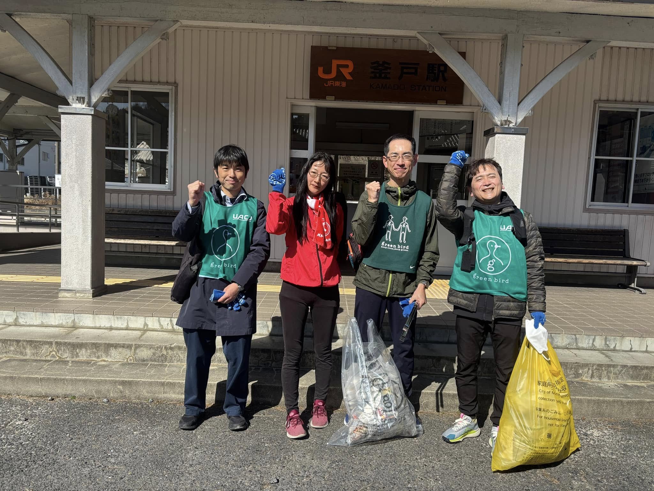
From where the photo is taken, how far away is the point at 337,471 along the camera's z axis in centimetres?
258

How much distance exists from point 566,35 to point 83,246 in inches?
217

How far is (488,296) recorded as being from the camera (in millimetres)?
2805

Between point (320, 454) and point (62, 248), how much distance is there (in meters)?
3.71

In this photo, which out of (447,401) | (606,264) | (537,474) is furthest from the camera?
(606,264)

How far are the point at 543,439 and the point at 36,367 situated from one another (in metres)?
3.80

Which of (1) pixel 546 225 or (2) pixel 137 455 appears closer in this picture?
(2) pixel 137 455

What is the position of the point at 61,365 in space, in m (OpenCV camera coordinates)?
(-2.22, 1.01, 3.73)

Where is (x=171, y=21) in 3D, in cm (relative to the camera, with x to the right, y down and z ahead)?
(-161, -232, 462)

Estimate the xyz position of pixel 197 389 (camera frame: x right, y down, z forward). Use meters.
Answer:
(-0.87, 0.96, 2.97)

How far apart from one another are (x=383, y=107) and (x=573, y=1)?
2.96 m

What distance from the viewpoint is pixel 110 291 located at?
516cm

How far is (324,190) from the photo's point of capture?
289cm

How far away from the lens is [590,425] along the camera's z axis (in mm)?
3322

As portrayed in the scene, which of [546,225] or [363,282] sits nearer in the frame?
[363,282]

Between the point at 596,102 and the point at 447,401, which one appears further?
the point at 596,102

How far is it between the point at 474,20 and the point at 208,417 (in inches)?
176

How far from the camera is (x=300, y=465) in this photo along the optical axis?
264 cm

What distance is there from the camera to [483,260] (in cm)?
283

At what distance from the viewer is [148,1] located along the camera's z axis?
15.1 feet

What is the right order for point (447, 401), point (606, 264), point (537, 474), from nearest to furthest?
point (537, 474) → point (447, 401) → point (606, 264)

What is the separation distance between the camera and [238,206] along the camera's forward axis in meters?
2.96

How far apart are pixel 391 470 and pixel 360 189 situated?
21.1 feet
